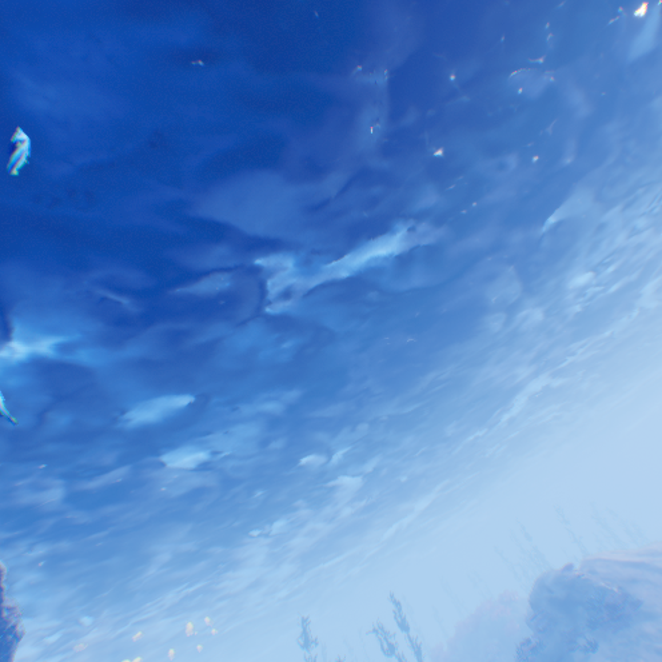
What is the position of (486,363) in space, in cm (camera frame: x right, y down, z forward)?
(702, 149, 1846)

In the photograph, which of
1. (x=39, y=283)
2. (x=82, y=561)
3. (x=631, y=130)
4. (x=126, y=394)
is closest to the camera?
(x=39, y=283)

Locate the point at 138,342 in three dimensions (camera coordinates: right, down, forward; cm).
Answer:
(-393, 27, 926)

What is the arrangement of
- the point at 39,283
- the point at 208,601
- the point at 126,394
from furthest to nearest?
the point at 208,601
the point at 126,394
the point at 39,283

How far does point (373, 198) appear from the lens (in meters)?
9.10

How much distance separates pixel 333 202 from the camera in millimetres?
8755

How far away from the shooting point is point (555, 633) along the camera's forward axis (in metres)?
15.2

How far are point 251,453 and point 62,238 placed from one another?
31.9 ft

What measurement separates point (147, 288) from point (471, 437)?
23034mm

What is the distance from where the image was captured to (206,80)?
20.9 ft

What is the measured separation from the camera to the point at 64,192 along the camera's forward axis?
22.0 feet

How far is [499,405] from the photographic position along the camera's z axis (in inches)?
943

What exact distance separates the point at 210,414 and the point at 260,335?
3128mm

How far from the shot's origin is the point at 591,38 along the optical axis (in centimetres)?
849

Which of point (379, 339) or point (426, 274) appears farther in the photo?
point (379, 339)

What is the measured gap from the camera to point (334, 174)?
831 centimetres

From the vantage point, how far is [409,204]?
9665 millimetres

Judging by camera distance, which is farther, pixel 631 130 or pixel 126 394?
pixel 631 130

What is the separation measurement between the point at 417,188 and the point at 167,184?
16.6 ft

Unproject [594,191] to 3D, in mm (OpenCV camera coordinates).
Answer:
(8002, -4194, 12429)

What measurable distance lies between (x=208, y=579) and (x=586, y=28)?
88.9 ft

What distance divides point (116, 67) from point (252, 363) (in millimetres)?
6954

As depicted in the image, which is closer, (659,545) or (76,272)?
(76,272)
